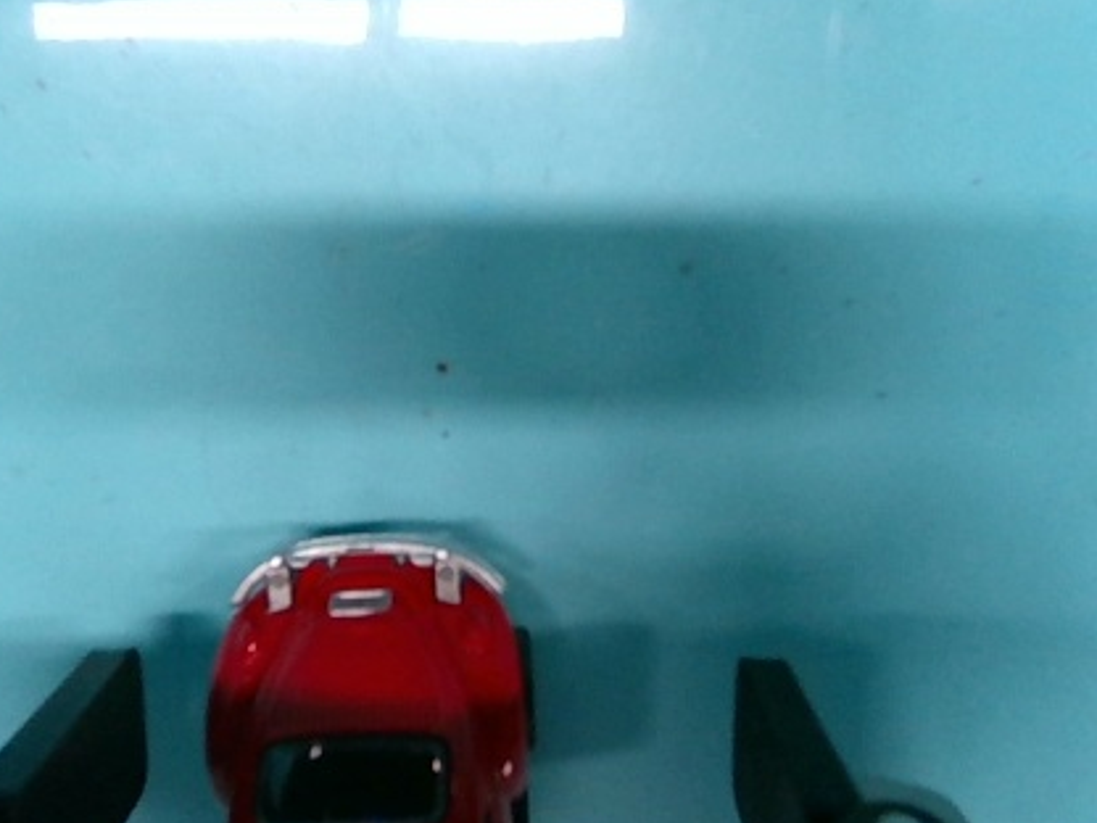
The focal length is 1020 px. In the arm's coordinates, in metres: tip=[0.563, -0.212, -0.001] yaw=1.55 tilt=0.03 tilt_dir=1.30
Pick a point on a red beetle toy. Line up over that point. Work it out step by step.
Red beetle toy: at (370, 745)
Going straight down, the gripper lands at: (448, 684)
Error right in the picture ≈ -0.009 m
Error up in the picture ≈ 0.008 m, after correcting for the viewing angle (in raw pixels, the point is below the landing spot)
Picture right, in the arm's axes = (cos(yaw), sin(yaw)) = (cos(1.55), sin(1.55)) = (0.021, 1.000)
Picture up, in the arm's axes = (-sin(yaw), cos(yaw)) = (-1.000, 0.021)
Move = error right × picture right + error up × picture up = -0.009 × (0.021, 1.000) + 0.008 × (-1.000, 0.021) = (-0.008, -0.009) m
New position = tip + move = (0.563, -0.212) + (-0.008, -0.009) = (0.555, -0.221) m
Length of the move = √((-0.008)² + (-0.009)²) = 0.012 m
Lined up before moving (within 0.02 m)? 0.012 < 0.02, so yes
